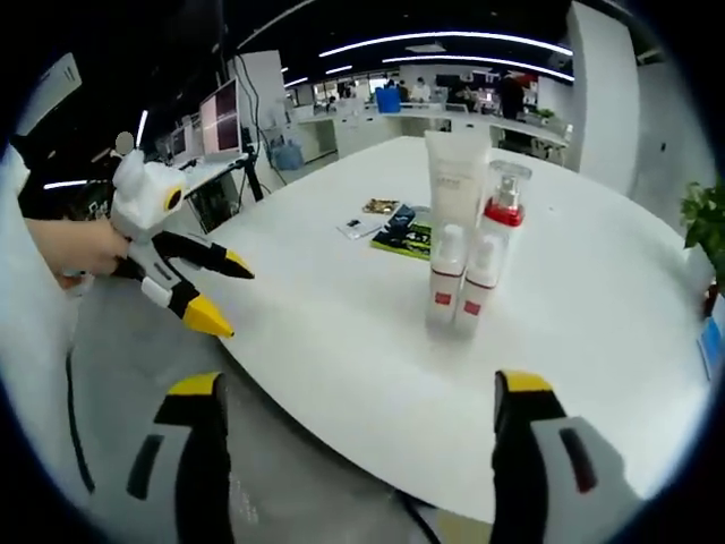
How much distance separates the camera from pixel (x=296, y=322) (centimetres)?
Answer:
27.7 centimetres
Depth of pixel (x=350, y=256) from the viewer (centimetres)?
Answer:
36.1 centimetres
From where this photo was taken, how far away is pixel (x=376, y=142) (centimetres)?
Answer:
259.8 centimetres
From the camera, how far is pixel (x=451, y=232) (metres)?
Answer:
0.177 metres
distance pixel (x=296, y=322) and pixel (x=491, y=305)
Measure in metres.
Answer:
0.239 metres
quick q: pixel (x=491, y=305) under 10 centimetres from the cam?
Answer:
no
